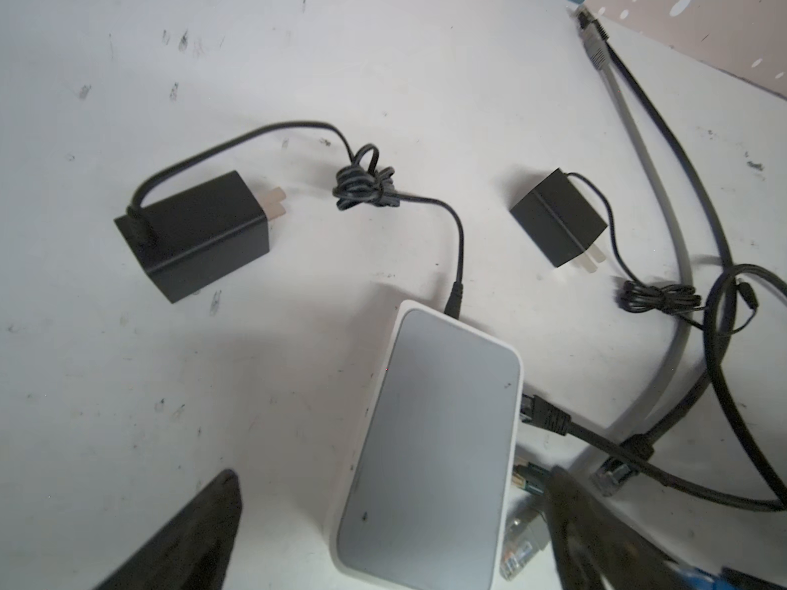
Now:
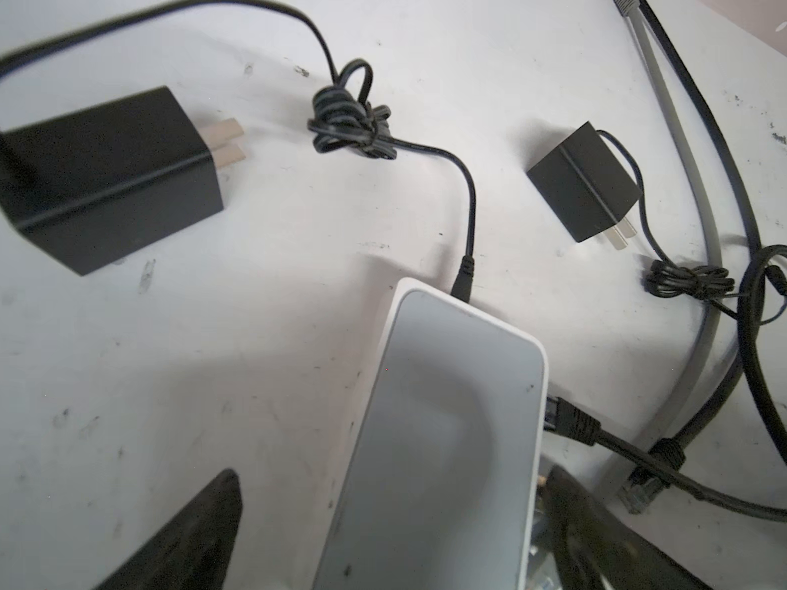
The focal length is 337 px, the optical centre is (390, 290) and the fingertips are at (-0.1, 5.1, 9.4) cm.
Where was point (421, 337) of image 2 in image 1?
[418, 346]
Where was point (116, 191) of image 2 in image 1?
[205, 245]
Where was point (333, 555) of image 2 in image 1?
[353, 505]
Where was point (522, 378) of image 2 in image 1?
[501, 378]
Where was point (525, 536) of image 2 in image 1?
[502, 501]
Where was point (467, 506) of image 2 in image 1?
[456, 475]
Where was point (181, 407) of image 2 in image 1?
[240, 399]
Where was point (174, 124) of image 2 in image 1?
[242, 196]
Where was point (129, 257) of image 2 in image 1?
[203, 289]
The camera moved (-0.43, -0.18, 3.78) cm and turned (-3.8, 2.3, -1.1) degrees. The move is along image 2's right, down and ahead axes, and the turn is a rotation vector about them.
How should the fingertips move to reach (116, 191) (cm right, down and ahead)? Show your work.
Same point in image 1: (205, 245)
Lens distortion: small
With the camera's turn undone = (205, 245) rotated by (3.8, -2.3, 1.1) degrees = (186, 217)
Parallax in x = 186 - 116 = 70 px
Pixels from centre = 186 - 390 = -204 px
Depth = (focal length * move right - pixels from centre * move ahead) / parallax = (337 * (-0.43) - (-204) * 3.78) / 70 = (-144.91 - (-771.12)) / 70 = 626.21 / 70 = 8.9 cm
Right of the camera = (x - centre x) * depth / focal length = (116 - 390) * 8.9 / 337 = -7.2 cm
Down from the camera = (y - centre y) * depth / focal length = (191 - 290) * 8.9 / 337 = -2.6 cm
From the fingertips = (right, down, depth) - fingertips = (-7.2, -2.6, 8.9) - (-0.1, 5.1, 9.4) = (-7.1, -7.7, -0.5) cm
Between the fingers? no
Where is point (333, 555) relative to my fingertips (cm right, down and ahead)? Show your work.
Same point in image 1: (353, 505)
Lens distortion: small
With the camera's turn undone = (353, 505) rotated by (3.8, -2.3, 1.1) degrees = (337, 475)
Parallax in y = 475 - 555 = -80 px
Pixels from centre = 475 - 290 = 185 px
Depth = (focal length * move down - pixels from centre * move ahead) / parallax = (337 * (-0.18) - 185 * 3.78) / (-80) = (-60.66 - 699.3) / (-80) = -759.96 / (-80) = 9.5 cm
Right of the camera: about -1.6 cm
Down from the camera: about 7.0 cm
From the fingertips = (right, down, depth) - fingertips = (-1.6, 7.0, 9.5) - (-0.1, 5.1, 9.4) = (-1.5, 1.9, 0.1) cm
Between the fingers? maybe
